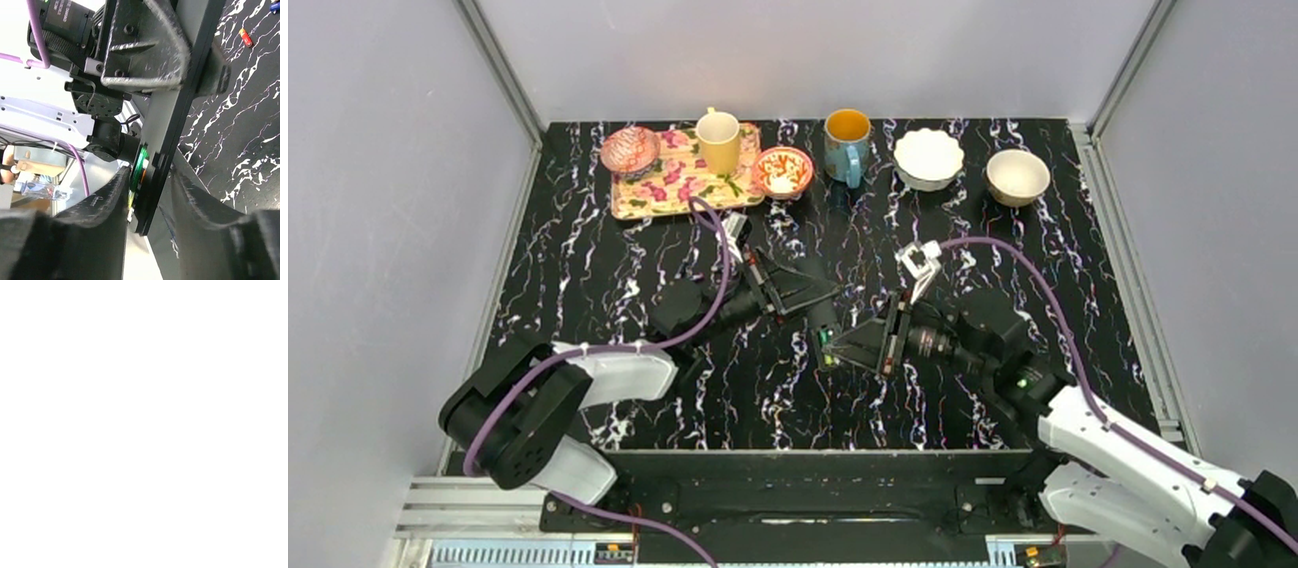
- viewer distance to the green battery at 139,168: 5.4 inches.
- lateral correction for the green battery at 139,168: Left by 0.3 inches.
